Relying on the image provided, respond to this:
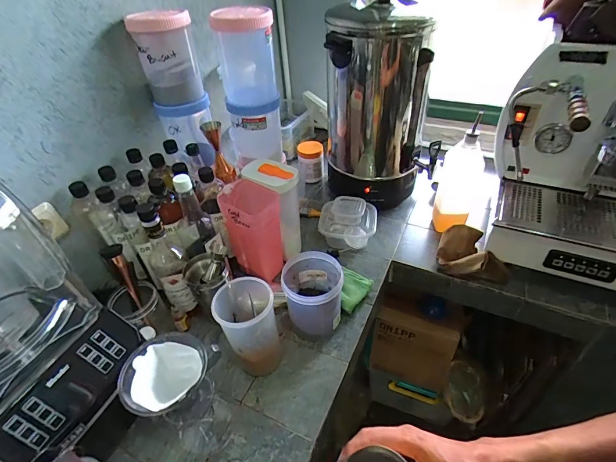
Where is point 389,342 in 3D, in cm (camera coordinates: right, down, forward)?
(25.3, 34.9, 108.1)

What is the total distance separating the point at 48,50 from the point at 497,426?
4.591ft

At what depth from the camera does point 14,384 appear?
46.2 centimetres

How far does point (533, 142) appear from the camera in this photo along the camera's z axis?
75.2 cm

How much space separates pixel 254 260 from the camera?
794 millimetres

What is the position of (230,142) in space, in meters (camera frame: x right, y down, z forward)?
(-0.244, -0.279, 1.090)

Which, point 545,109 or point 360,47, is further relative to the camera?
point 360,47

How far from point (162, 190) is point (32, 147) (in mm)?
231

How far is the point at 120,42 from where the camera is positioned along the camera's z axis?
719mm

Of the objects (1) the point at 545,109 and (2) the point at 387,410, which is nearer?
(1) the point at 545,109

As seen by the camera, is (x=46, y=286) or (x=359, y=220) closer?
(x=46, y=286)

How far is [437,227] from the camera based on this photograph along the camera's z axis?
921 millimetres

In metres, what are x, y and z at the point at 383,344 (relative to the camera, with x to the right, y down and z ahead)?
(0.238, 0.357, 1.088)

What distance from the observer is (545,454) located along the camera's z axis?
15.38 inches

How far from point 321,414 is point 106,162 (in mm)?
682

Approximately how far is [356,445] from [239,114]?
2.222 feet

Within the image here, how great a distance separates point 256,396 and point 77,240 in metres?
0.503

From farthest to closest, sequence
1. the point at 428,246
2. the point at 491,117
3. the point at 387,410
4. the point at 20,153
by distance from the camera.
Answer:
the point at 387,410 > the point at 491,117 > the point at 428,246 > the point at 20,153

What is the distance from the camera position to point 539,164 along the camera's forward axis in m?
0.771

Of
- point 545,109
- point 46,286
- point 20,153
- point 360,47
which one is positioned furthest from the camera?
point 360,47

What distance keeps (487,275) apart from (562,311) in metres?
0.162

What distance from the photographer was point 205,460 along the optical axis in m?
0.560

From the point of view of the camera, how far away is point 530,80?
0.665 m
